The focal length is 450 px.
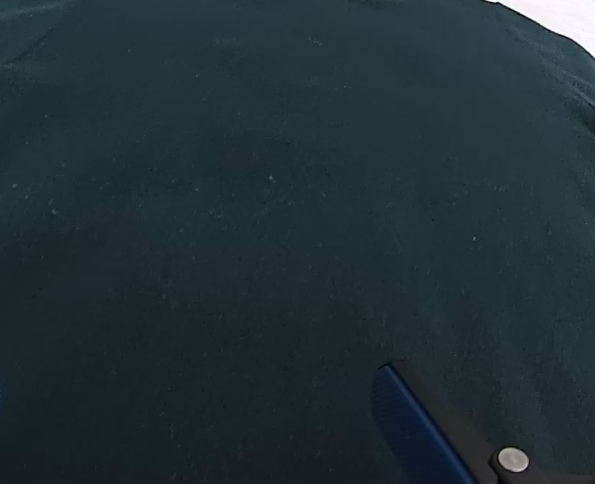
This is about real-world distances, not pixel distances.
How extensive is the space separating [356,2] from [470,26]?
0.09 metres

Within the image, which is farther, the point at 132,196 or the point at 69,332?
the point at 132,196

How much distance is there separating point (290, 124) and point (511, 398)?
0.14 m

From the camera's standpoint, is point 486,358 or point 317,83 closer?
point 486,358

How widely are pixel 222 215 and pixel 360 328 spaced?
62mm

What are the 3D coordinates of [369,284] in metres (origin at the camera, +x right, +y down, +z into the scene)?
(0.026, 0.015, 0.157)

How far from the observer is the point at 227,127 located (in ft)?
0.60

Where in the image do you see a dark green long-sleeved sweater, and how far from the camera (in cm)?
(257, 180), 17.1 cm

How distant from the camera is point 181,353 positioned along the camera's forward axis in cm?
12.9

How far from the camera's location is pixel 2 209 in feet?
0.45

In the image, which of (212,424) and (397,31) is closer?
(212,424)

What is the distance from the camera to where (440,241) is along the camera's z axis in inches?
6.93

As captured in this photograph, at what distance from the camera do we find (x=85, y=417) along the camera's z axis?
111 millimetres

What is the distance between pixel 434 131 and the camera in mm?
213

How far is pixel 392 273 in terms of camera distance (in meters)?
0.16

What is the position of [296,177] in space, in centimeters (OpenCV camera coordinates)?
(0.0, -2.5, 17.7)

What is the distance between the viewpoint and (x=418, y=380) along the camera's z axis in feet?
0.33

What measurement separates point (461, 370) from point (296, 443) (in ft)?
0.21
